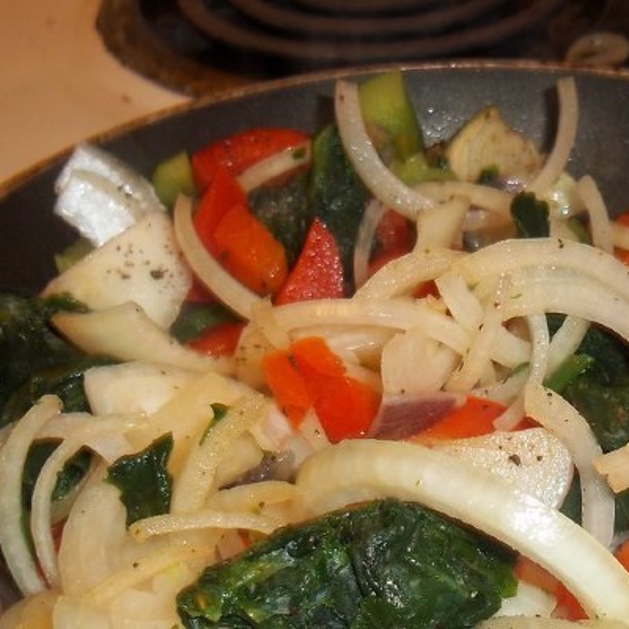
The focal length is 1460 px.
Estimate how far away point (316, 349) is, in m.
0.365
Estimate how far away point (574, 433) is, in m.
0.341
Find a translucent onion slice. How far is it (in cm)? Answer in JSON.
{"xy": [599, 305], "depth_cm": 36.3}
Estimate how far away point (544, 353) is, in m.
0.358
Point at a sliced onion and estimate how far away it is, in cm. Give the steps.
Pixel: (14, 496)
Edges: (19, 588), (40, 398)
Apparent span = sqrt((40 - 19)**2 + (588 - 398)**2) = 191 px
True span ~ 4.6 cm
Depth = focal length * true span / apparent span = 1460 * 4.6 / 191 = 35.2 cm
